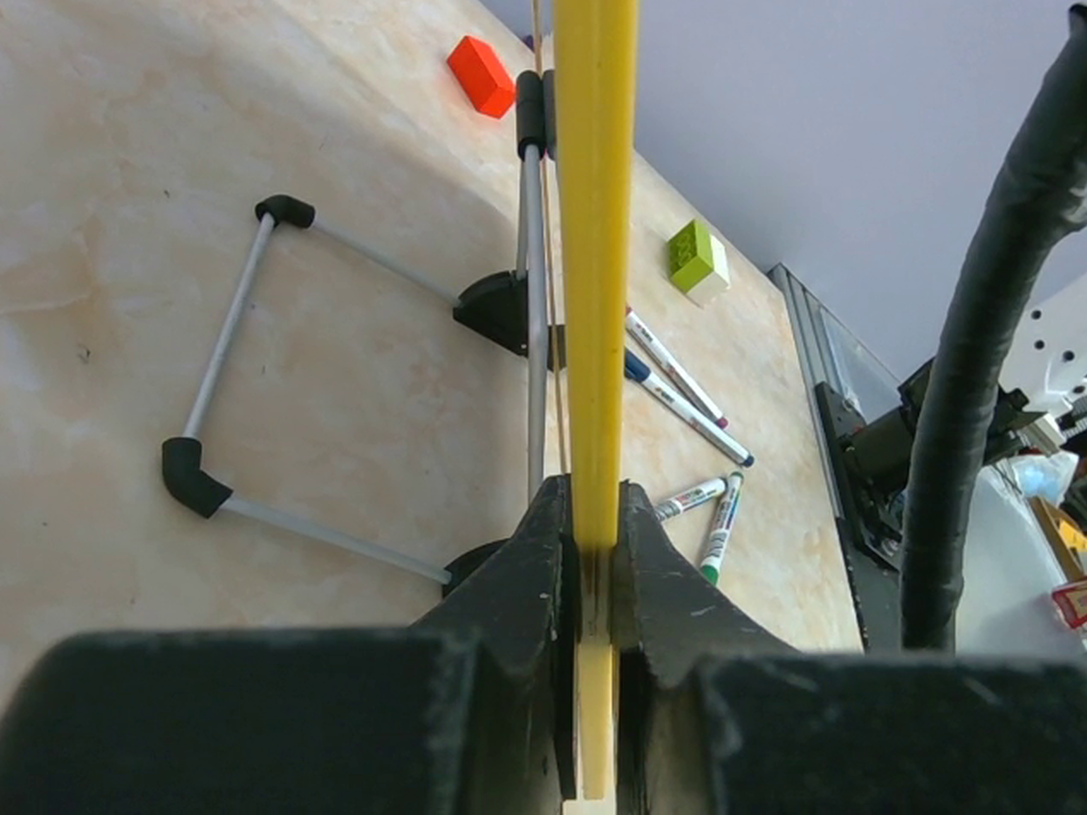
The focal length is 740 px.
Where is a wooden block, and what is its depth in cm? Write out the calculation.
Pixel: (482, 76)
Edge pixels: (460, 41), (505, 112)
Apparent span = √((505 - 460)² + (112 - 41)²) = 84 px
Actual span ≈ 5.7 cm
Depth = focal length · actual span / apparent span = 740 · 5.7 / 84 = 50.2 cm
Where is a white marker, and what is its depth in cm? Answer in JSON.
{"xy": [663, 354], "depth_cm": 49.7}
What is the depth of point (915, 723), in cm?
3.3
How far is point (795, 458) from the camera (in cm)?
57.5
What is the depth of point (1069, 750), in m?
0.03
